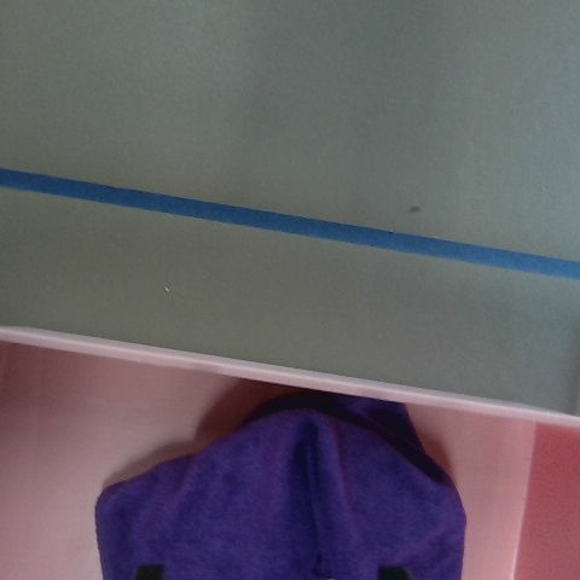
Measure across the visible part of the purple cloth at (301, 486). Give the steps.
True span ≈ 18.0 cm
Edge pixels: (111, 486), (452, 486)
Apparent span = 452 - 111 = 341 px
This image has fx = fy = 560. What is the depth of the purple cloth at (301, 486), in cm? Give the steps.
Depth = focal length * true span / apparent span = 560 * 18.0 / 341 = 29.6 cm
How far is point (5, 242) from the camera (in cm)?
30.9
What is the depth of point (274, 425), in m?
0.282
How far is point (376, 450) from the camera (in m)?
0.291
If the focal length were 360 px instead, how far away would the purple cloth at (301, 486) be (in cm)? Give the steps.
Depth = focal length * true span / apparent span = 360 * 18.0 / 341 = 19.0 cm
